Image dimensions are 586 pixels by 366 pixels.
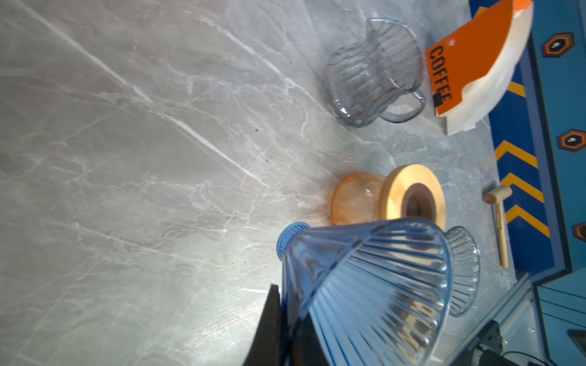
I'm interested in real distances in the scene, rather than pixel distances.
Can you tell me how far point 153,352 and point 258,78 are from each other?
29.8 centimetres

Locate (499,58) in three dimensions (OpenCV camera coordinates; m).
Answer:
(0.332, -0.175, 0.317)

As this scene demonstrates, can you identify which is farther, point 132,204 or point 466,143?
point 466,143

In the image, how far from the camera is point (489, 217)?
0.486 metres

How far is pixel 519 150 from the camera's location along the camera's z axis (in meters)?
0.527

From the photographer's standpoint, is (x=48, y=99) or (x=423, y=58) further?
(x=423, y=58)

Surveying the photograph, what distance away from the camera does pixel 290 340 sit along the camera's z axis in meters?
0.064

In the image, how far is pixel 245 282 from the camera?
239 millimetres

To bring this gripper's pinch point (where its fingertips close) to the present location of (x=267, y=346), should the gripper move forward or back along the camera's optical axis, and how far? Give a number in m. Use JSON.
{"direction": "back", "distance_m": 0.033}

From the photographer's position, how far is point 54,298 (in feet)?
0.563

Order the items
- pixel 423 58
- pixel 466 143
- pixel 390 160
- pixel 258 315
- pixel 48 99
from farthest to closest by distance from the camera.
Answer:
pixel 466 143
pixel 423 58
pixel 390 160
pixel 258 315
pixel 48 99

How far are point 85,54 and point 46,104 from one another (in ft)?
0.176

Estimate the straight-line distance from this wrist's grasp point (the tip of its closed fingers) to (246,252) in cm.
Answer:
15.7

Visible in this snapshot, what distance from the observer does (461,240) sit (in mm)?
299

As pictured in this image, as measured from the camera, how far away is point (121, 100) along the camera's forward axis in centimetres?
19.8

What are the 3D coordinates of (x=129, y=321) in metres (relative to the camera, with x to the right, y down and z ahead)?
(-0.146, 0.125, 0.192)

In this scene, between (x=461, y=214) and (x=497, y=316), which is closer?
(x=461, y=214)

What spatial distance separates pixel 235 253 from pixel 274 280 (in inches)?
2.39

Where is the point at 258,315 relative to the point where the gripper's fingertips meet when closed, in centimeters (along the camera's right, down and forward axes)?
(-3.1, 10.0, 14.9)

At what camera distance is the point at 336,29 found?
0.318 meters

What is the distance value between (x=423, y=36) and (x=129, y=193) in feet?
1.835

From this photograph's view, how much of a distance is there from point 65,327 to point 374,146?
1.337 ft

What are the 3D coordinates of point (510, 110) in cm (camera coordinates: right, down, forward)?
(57.8, -16.5, 52.7)

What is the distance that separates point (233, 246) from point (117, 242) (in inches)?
4.23

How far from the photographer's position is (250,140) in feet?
0.820

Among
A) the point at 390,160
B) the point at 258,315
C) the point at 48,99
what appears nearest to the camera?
the point at 48,99

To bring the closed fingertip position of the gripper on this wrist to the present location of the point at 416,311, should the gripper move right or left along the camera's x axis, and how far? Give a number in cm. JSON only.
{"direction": "right", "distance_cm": 7.1}
